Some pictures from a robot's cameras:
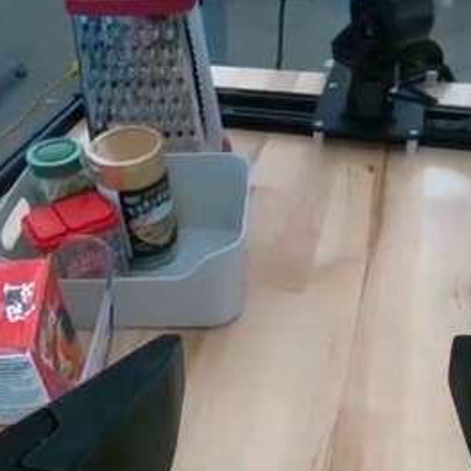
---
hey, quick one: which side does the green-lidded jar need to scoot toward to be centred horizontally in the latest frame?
right
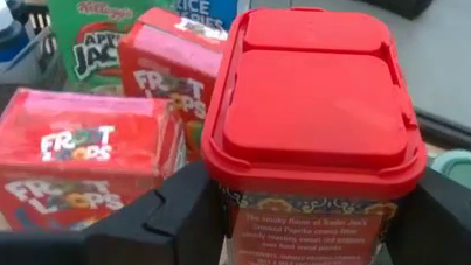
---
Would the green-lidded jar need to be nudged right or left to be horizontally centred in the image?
left
